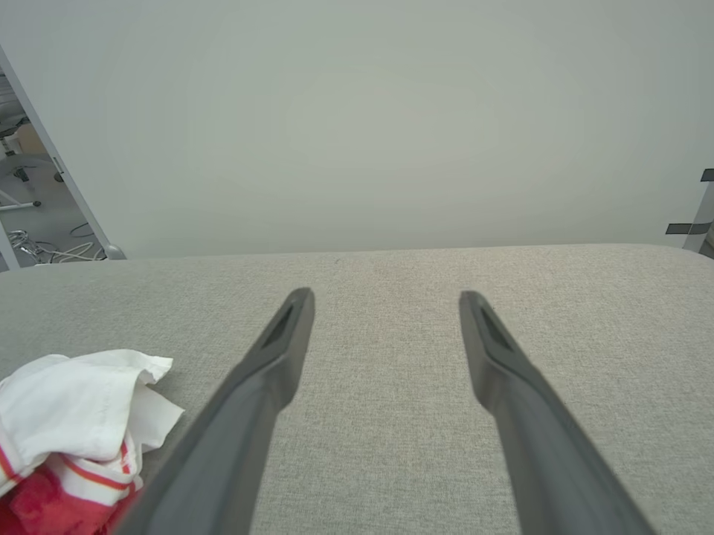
distance point <295, 24> to the garment at <40, 439> (centimeters) ... 56.2
point <225, 177> z distance from camera (centimeters) ... 70.6
the garment at <40, 439> distance from lens (centimeters) ... 20.4
point <295, 24> depth value (centimeters) ... 52.7
